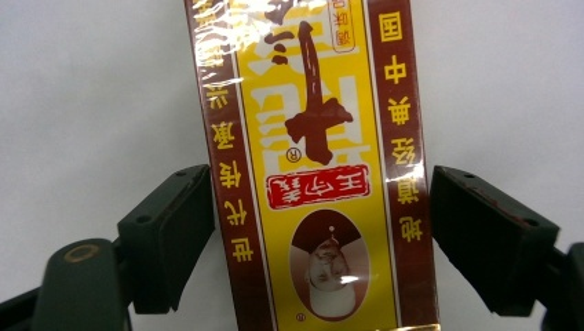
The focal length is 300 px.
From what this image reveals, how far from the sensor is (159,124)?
0.108 meters

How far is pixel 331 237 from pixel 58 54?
115 mm

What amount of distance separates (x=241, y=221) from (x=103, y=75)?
75 mm

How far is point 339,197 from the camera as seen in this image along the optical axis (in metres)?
0.083

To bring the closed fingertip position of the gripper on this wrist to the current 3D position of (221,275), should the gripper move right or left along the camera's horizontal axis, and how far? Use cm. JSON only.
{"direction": "left", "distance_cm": 3.7}

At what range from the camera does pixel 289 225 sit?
0.276 ft

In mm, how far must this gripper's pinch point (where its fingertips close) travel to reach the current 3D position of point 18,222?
115

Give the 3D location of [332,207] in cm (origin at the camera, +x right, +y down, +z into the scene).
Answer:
(1.1, 1.2, 8.3)

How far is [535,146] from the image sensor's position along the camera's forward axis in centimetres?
10.5

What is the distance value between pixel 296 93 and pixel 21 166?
11.0 cm

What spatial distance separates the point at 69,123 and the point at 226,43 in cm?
7.4

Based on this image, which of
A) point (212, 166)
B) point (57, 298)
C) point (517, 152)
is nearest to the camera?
point (57, 298)

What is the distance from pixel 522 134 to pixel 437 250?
51 mm

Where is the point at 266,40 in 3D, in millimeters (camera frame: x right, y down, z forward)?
(-7, -33, 78)

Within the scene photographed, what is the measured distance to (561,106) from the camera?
103 mm

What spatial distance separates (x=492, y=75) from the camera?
0.103m

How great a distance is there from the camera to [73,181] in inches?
4.39

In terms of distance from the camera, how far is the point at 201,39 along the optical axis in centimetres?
7.8

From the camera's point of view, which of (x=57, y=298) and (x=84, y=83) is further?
(x=84, y=83)

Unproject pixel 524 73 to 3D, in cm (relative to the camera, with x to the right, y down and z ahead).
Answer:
(8.0, -3.2, 10.3)

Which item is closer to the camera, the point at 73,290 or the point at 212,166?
the point at 73,290

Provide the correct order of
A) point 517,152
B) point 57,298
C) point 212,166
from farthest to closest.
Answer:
point 517,152 > point 212,166 > point 57,298

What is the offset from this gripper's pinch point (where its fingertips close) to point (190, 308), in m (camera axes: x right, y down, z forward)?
(-0.049, 0.047, 0.001)

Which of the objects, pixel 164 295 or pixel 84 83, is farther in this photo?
pixel 84 83

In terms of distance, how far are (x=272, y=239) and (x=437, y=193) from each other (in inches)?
1.91

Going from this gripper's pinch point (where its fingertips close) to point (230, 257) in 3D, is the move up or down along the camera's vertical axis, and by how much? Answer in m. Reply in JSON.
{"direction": "down", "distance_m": 0.019}

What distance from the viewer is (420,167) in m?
0.081
